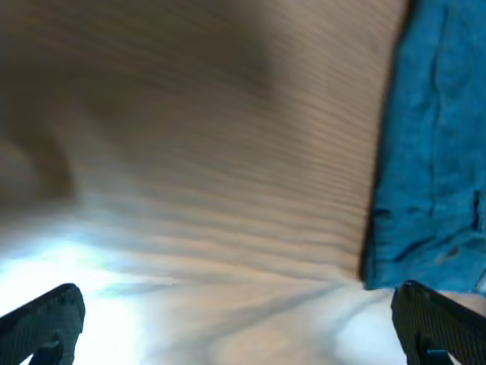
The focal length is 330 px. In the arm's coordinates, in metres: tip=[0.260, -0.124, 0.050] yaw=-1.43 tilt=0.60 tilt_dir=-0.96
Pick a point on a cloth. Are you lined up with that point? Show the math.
Cloth: at (467, 206)
Where the gripper would land if it went straight down: (165, 234)
Gap right in the image ≈ 0.253 m
Gap up in the image ≈ -0.018 m (measured parallel to the ground, though from here the point appears above the landing spot)
Image right, in the arm's axes = (cos(yaw), sin(yaw)) = (cos(-1.43), sin(-1.43)) = (0.140, -0.990)
Image up, in the arm's axes = (-sin(yaw), cos(yaw)) = (0.990, 0.140)
Move = gap right * image right + gap up * image up = 0.253 * (0.140, -0.990) + (-0.018) * (0.990, 0.140) = (0.018, -0.253) m
Target = tip + move = (0.260, -0.124) + (0.018, -0.253) = (0.278, -0.377) m
Distance to move = sqrt(0.018^2 + (-0.253)^2) = 0.254 m
Lined up (within 0.02 m)? 0.254 >= 0.02, so no
